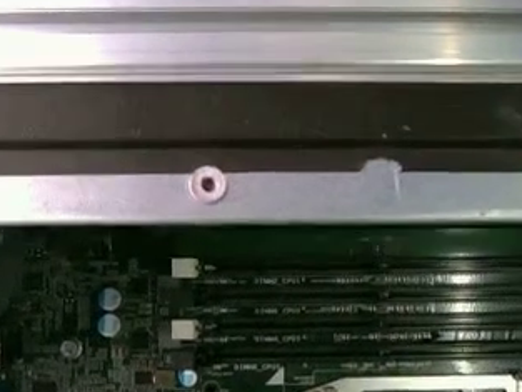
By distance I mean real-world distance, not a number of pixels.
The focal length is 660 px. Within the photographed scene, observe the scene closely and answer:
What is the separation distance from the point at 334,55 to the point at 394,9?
30mm

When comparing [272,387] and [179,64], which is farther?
[179,64]

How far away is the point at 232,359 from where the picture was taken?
0.229m

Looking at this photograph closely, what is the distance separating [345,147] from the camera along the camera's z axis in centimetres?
8.9

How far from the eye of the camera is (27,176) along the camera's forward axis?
0.280 ft

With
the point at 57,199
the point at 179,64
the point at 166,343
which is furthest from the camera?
the point at 179,64

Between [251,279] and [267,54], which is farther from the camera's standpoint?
[267,54]

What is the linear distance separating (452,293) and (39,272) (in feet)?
0.483

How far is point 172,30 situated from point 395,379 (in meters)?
0.158

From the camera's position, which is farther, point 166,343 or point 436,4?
point 436,4

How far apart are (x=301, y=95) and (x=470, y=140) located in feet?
0.076

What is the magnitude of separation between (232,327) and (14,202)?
153 millimetres

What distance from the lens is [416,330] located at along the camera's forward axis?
0.236 meters

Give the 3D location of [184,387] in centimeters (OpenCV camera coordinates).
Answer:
(-2.7, 6.8, 22.7)

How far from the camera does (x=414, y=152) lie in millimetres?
90

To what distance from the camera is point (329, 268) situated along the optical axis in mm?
236

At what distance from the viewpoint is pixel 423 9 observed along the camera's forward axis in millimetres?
277

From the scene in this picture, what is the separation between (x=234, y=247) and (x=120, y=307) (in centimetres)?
4.5

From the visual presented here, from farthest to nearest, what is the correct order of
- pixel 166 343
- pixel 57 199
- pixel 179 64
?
1. pixel 179 64
2. pixel 166 343
3. pixel 57 199

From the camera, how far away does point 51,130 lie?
8.5cm

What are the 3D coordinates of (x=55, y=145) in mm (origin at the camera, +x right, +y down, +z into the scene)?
(-27, -6, 86)

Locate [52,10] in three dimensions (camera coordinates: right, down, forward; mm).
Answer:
(-82, -73, 263)

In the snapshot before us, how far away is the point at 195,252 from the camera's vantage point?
232mm
